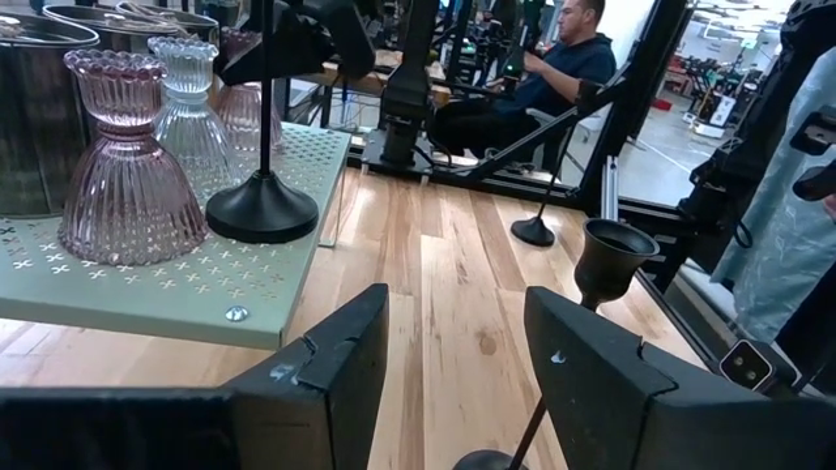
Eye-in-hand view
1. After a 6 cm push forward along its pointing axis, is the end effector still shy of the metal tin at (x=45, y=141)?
Yes.
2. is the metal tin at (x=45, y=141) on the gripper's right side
No.
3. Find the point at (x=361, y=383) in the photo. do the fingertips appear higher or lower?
Higher.
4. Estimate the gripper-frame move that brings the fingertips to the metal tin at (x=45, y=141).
Left by 20.3 cm / up by 2.9 cm / forward by 12.1 cm.
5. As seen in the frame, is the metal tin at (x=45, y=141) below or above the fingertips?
Above.
